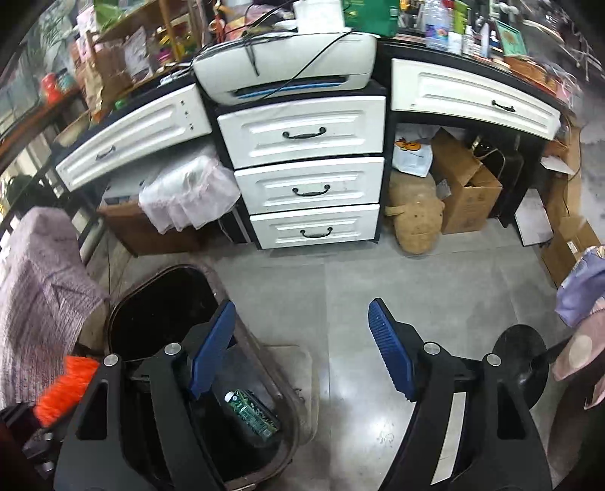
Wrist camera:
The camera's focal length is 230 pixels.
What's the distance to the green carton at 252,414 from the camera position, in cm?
Maybe 36.1 cm.

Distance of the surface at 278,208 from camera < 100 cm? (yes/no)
Yes

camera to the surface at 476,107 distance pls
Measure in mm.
Approximately 444 mm.

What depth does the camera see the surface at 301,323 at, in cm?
75.6 cm or so.

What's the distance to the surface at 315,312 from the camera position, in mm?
Around 776 mm.

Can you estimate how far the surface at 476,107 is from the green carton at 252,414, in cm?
Close to 95.3 cm.

